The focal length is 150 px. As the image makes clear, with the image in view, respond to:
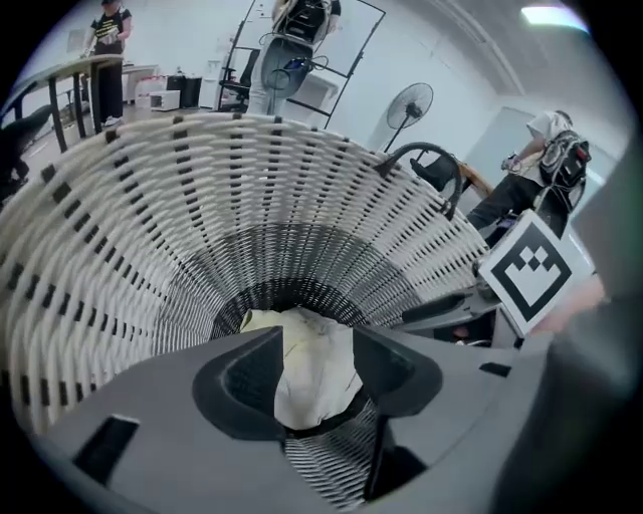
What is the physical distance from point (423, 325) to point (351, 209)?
0.179 m

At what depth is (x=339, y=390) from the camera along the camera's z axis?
26.4 cm

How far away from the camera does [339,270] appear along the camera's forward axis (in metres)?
0.309

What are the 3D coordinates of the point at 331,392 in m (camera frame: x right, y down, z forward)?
(0.025, 0.289, 0.258)

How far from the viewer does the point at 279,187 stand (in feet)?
0.535

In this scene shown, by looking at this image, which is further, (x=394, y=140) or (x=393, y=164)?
(x=394, y=140)

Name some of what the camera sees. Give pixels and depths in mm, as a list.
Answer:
- garment (316, 387): 257 mm

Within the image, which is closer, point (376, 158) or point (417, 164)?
point (376, 158)

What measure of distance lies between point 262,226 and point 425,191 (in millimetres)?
225

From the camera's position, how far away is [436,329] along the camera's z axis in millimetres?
112

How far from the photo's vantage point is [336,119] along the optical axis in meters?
1.798

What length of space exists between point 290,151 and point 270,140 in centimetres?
2.4

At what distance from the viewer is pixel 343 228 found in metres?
0.248

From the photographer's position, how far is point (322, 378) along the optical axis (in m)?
0.274

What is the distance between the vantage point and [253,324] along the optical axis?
0.297 metres

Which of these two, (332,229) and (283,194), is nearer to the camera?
(283,194)

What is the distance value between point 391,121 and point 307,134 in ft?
7.894

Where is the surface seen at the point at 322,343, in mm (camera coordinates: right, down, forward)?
(7, 221, 350)
